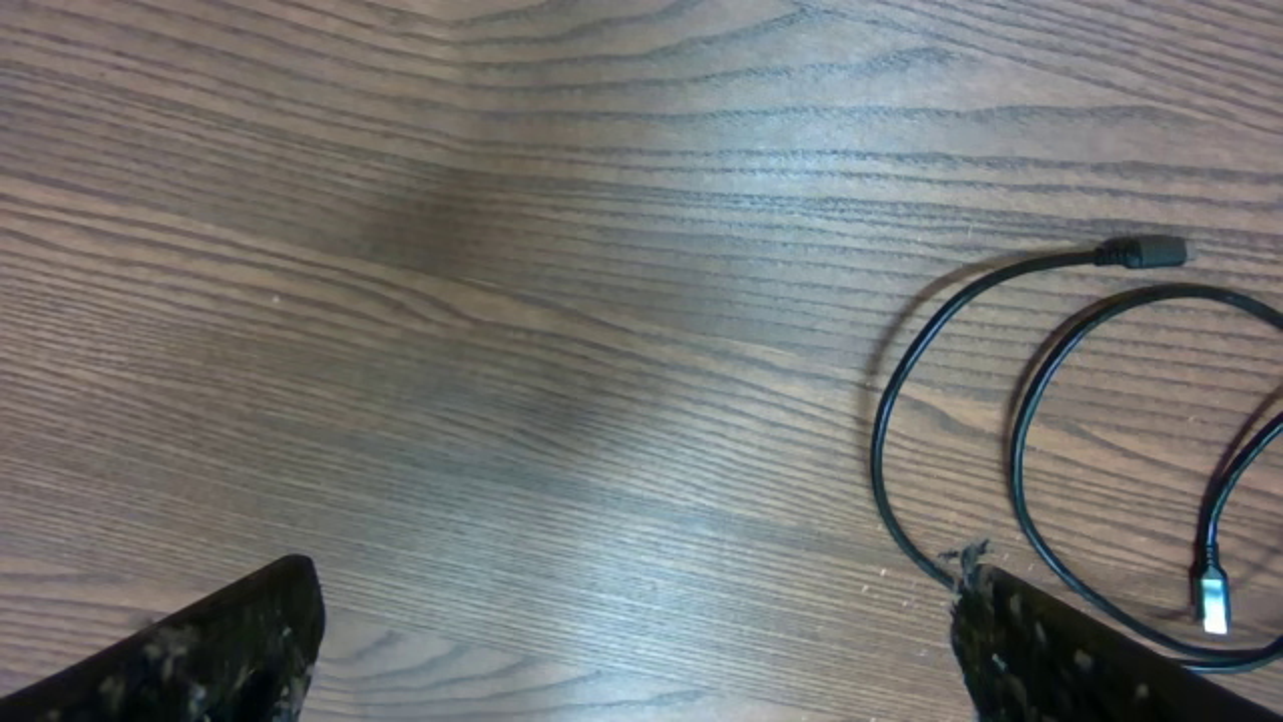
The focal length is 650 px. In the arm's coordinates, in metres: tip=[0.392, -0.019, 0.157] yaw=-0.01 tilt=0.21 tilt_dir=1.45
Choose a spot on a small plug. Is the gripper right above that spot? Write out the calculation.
Small plug: pixel (1137, 251)
Going straight down, the gripper lands at: (633, 344)
Error right in the picture ~ 0.191 m
Error up in the picture ~ 0.039 m
Picture right, in the arm's axes = (cos(yaw), sin(yaw)) = (cos(-0.01), sin(-0.01)) = (1.000, -0.010)
Picture up, in the arm's axes = (-sin(yaw), cos(yaw)) = (0.010, 1.000)
Move = error right * picture right + error up * picture up = 0.191 * (1.000, -0.010) + 0.039 * (0.010, 1.000) = (0.191, 0.037) m
Goal = tip + move = (0.392, -0.019) + (0.191, 0.037) = (0.583, 0.018) m
Length of the move = sqrt(0.191**2 + 0.037**2) = 0.195 m
Lined up (within 0.02 m)? 0.195 >= 0.02, so no
